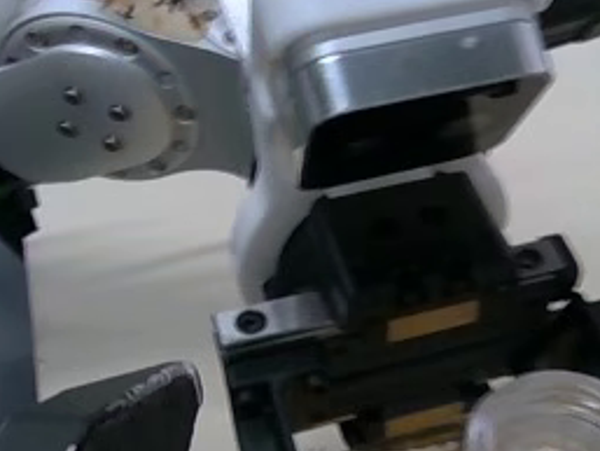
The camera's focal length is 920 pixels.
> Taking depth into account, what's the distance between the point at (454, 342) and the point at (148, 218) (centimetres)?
approximately 26.3 centimetres
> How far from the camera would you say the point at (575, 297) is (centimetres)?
approximately 19.0 centimetres
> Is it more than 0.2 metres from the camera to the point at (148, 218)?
yep
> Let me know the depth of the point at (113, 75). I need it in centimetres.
approximately 24.5 centimetres
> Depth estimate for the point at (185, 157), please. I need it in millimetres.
approximately 268 millimetres
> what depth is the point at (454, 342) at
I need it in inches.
approximately 7.3 inches
